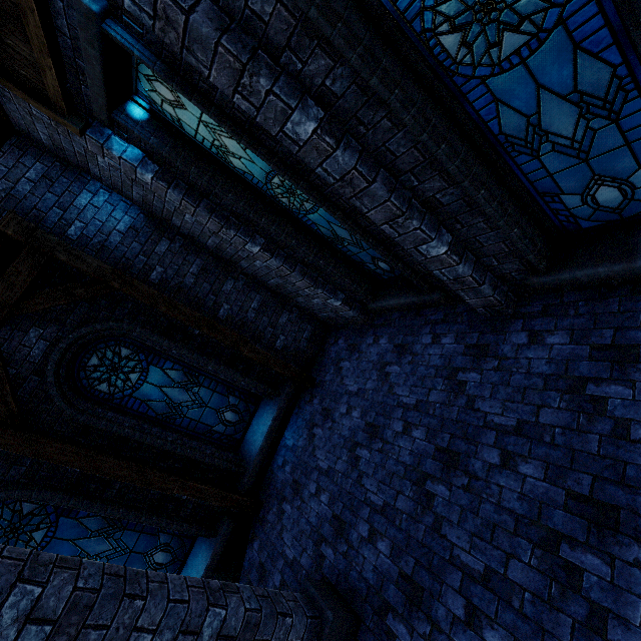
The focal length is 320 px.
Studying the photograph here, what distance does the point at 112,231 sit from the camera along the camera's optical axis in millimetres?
6098

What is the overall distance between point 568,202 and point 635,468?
2426 millimetres

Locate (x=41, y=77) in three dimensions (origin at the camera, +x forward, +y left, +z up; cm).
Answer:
(384, 334, 291)

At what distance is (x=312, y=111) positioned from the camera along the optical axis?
289cm

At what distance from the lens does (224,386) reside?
735 cm

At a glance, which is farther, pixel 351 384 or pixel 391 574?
pixel 351 384

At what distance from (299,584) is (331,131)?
20.2ft

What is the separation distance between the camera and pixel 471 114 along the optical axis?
2.73 m

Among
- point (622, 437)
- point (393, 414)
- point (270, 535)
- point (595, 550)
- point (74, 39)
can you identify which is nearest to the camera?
point (595, 550)

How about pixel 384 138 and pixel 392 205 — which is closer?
pixel 384 138

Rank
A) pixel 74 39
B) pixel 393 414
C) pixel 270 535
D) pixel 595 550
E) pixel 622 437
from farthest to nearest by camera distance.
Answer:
1. pixel 270 535
2. pixel 393 414
3. pixel 74 39
4. pixel 622 437
5. pixel 595 550

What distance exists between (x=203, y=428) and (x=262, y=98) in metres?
6.41

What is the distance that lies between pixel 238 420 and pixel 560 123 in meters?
7.33

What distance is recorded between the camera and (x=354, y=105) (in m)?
2.82

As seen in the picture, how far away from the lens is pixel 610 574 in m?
2.51

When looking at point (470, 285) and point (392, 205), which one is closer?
point (392, 205)

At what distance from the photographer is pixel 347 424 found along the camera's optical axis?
593 cm

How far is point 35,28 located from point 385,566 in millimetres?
6986

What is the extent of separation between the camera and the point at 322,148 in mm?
3049

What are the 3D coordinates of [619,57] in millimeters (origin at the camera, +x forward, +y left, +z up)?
(2061, -1922, 1690)

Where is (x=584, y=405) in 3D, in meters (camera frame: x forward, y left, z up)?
(3.19, -2.63, -0.84)

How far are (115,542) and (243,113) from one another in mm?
7682

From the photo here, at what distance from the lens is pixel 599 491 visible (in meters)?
2.80
